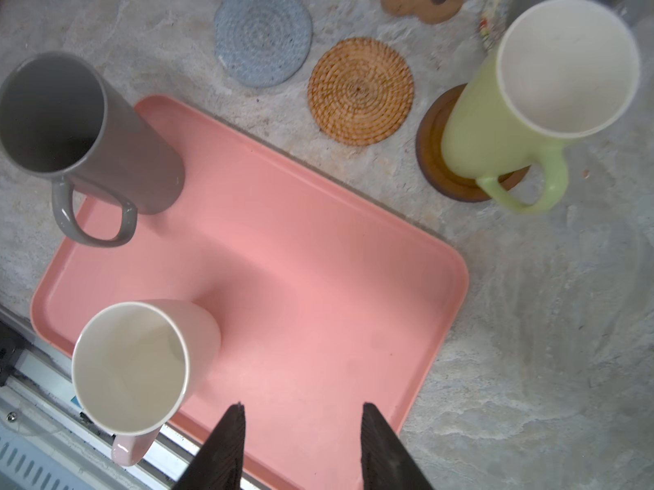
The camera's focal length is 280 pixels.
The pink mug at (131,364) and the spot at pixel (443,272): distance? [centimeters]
approx. 29.3 centimeters
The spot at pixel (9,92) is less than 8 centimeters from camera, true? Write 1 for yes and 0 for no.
0
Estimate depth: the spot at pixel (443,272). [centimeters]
approx. 28.3 centimeters
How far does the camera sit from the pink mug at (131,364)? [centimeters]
approx. 20.6 centimeters
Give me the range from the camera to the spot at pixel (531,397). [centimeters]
approx. 27.8 centimeters
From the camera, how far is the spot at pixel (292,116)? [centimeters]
approx. 29.9 centimeters
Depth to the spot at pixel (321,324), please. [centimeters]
approx. 27.3 centimeters
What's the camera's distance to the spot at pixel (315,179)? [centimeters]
approx. 28.5 centimeters
